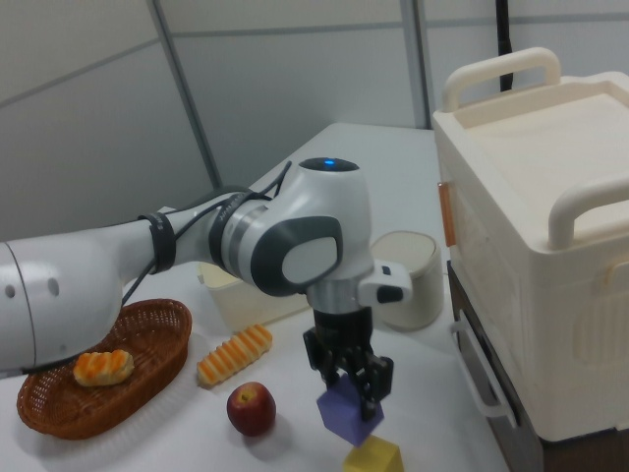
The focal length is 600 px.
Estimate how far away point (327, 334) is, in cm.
73.8
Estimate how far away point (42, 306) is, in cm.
47.0
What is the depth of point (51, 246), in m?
0.500
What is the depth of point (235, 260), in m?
0.636
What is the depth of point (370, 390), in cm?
77.3
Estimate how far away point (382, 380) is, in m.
0.741
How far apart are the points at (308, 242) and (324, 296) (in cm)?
10.8
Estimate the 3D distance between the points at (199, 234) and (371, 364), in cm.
26.8
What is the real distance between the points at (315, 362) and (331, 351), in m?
0.059
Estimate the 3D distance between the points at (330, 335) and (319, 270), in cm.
12.8
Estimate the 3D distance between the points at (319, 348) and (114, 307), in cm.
36.9
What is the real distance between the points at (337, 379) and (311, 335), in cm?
7.7
